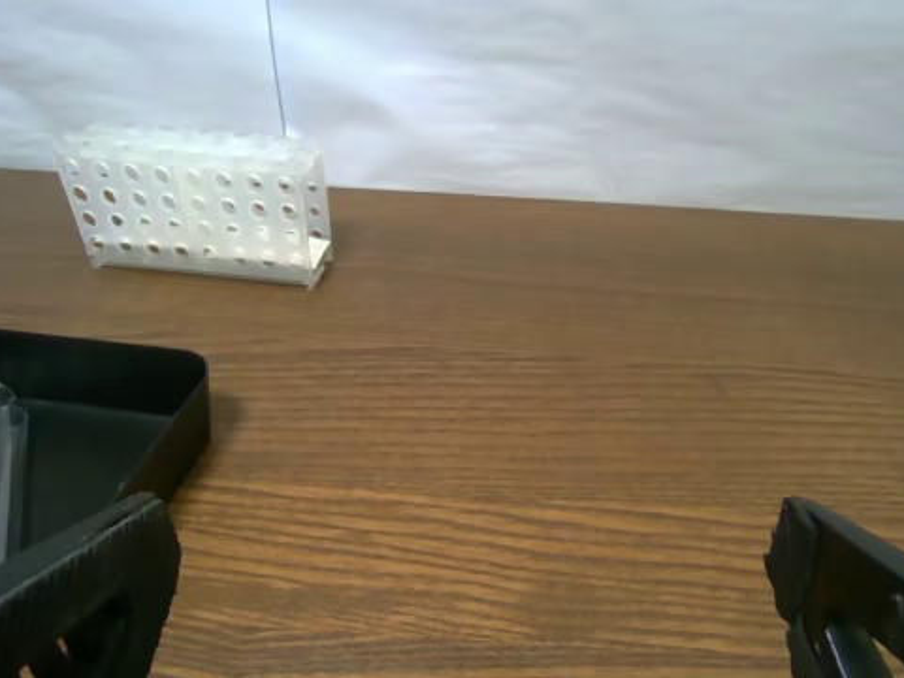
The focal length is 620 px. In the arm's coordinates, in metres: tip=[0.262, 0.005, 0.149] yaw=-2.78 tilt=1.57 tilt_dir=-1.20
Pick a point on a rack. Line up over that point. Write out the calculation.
Rack: pixel (196, 204)
Going straight down, the gripper lands: below the image
Gap right in the image ≈ -0.216 m
Gap up in the image ≈ 0.333 m
Image right, in the arm's axes = (cos(yaw), sin(yaw)) = (cos(-2.78), sin(-2.78)) = (-0.935, -0.354)
Image up, in the arm's axes = (-sin(yaw), cos(yaw)) = (0.354, -0.935)
Move = gap right × image right + gap up × image up = -0.216 × (-0.935, -0.354) + 0.333 × (0.354, -0.935) = (0.320, -0.235) m
Target = tip + move = (0.262, 0.005) + (0.320, -0.235) = (0.582, -0.230) m
Length of the move = √(0.320² + (-0.235)²) = 0.397 m
Lined up already (within 0.02 m)? 0.397 ≥ 0.02, so no
